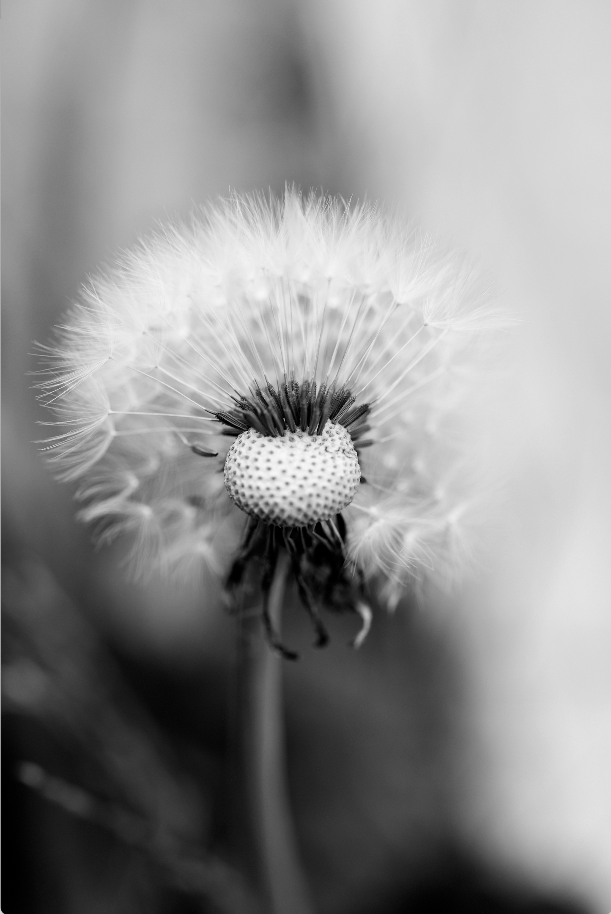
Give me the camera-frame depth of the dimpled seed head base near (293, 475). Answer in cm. Depth: 9.2 centimetres.
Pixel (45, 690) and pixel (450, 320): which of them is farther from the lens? Pixel (45, 690) is the farther one.
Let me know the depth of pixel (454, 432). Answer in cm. Estimated at 12.6 centimetres.
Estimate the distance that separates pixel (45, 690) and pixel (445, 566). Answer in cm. 5.8 centimetres
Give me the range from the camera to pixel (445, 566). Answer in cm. The camera is 11.5 centimetres from pixel (445, 566).
